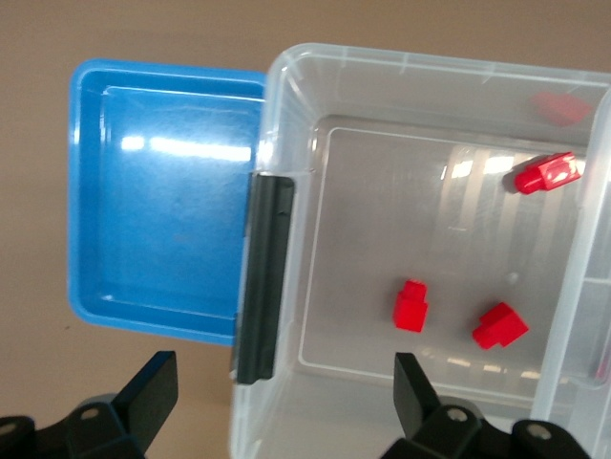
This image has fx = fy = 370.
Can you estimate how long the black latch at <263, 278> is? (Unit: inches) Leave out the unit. 7.0
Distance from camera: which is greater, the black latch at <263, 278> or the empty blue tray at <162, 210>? empty blue tray
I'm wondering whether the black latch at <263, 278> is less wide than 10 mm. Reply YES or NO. NO.
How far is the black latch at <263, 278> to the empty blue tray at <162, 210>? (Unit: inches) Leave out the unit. 9.6
